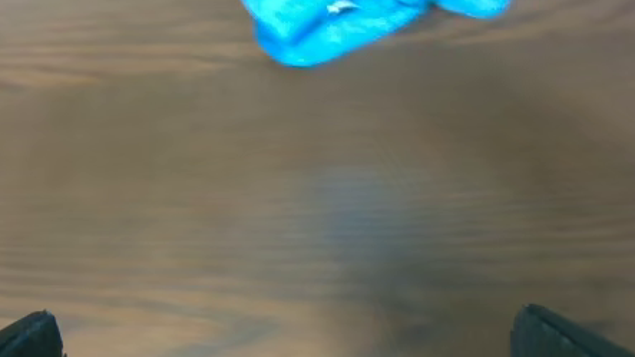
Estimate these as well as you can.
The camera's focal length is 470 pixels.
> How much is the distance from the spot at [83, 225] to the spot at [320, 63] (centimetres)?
about 19cm
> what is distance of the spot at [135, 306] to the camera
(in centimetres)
about 25cm
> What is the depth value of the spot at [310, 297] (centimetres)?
about 24cm
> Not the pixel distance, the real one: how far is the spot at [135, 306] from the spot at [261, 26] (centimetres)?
about 20cm
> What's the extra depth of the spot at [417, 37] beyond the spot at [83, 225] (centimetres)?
about 4cm
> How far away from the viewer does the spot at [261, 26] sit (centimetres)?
about 31cm
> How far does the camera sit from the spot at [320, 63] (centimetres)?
about 32cm
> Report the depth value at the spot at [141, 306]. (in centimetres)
about 25cm
